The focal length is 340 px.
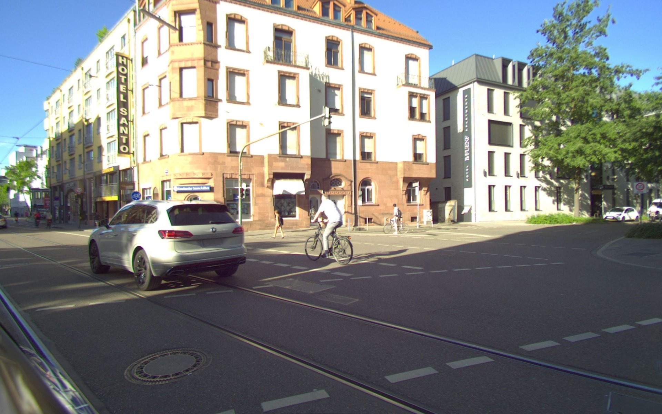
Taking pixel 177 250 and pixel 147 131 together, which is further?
pixel 147 131

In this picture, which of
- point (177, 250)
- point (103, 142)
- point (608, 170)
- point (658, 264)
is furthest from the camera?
point (608, 170)

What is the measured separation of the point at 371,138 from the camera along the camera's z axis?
93.1ft

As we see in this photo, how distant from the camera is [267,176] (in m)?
23.7

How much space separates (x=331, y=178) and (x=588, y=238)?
53.5 feet

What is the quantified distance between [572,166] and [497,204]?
6.93m

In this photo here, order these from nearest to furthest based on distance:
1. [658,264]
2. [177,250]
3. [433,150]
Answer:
[177,250], [658,264], [433,150]

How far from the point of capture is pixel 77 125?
38.8 m

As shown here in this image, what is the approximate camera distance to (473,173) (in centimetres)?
3345

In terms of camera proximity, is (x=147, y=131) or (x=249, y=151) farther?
(x=147, y=131)

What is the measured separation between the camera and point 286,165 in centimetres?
2420

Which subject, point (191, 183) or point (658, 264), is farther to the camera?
point (191, 183)

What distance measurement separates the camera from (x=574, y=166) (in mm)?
28663

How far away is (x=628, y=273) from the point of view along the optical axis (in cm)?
823

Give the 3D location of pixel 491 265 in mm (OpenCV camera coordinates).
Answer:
(4533, 1594, 9397)

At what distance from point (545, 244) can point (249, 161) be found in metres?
18.0

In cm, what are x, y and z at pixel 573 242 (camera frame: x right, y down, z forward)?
(1181, 170, 1642)

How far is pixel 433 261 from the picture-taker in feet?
33.1

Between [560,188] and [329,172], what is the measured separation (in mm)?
28702

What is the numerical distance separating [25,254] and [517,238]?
2254 centimetres

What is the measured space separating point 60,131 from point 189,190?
35.5 meters

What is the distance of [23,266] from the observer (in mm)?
10058

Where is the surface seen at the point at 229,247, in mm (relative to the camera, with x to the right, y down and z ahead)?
(-1578, 664, 5632)
